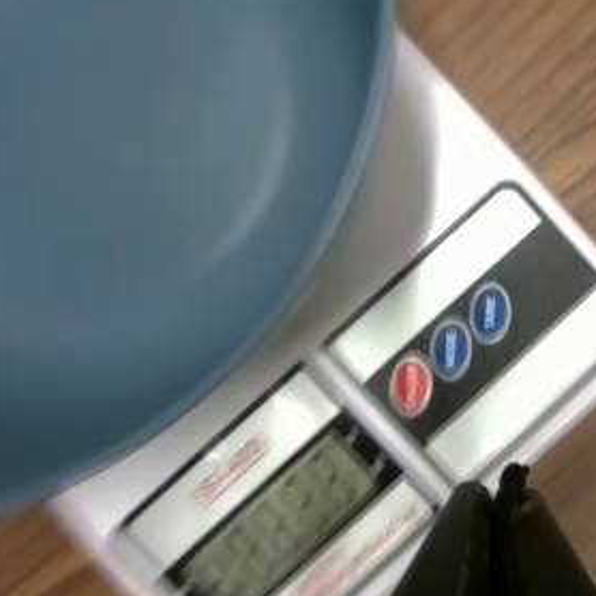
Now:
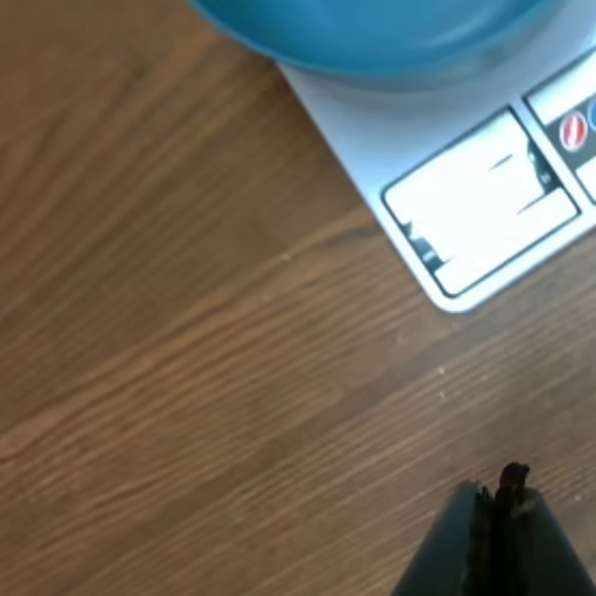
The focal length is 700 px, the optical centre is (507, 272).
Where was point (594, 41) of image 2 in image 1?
[426, 241]
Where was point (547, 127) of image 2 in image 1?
[368, 385]
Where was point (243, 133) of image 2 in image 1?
out of view
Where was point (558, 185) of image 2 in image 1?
[397, 474]
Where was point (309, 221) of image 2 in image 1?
[23, 561]
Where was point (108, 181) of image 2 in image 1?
out of view
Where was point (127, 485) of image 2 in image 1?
out of view
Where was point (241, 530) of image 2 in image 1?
out of view
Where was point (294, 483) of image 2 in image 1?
out of view
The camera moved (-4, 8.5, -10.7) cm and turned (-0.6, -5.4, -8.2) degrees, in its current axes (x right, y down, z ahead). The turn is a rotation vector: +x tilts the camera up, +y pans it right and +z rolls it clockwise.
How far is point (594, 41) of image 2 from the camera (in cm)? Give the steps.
Match in image 1: (426, 241)
Lens distortion: small
Without the rotation = (426, 241) rotated by (0.6, 5.4, 8.2) degrees = (498, 227)
Shift in y = 227 - 41 = 186 px
Pixels from centre = 227 - 272 = -45 px
Depth = (focal length * move down - pixels from centre * move ahead) / shift = (700 * 8.5 - (-45) * (-10.7)) / 186 = (5950 - 481.5) / 186 = 5468.5 / 186 = 29.4 cm
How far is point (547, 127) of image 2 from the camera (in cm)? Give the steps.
Match in image 1: (368, 385)
Lens distortion: small
Without the rotation = (368, 385) rotated by (0.6, 5.4, 8.2) degrees = (422, 360)
Shift in y = 360 - 127 = 233 px
Pixels from centre = 360 - 272 = 88 px
Depth = (focal length * move down - pixels from centre * move ahead) / shift = (700 * 8.5 - 88 * (-10.7)) / 233 = (5950 - (-941.6)) / 233 = 6891.6 / 233 = 29.6 cm
